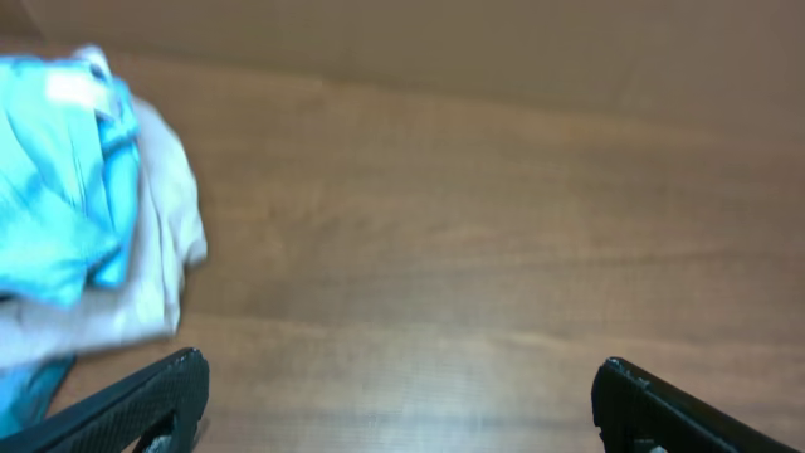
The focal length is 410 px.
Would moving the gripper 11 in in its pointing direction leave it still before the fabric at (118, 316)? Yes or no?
No
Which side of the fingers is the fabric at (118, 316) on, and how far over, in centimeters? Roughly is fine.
Left by 20 cm
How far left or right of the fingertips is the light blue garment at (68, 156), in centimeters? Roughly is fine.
Left by 22 cm
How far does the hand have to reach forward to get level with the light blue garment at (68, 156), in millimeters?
~182 mm
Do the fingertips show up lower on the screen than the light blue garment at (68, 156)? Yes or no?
Yes
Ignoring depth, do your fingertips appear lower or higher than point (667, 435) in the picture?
Higher
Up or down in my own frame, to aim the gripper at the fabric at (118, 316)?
Down
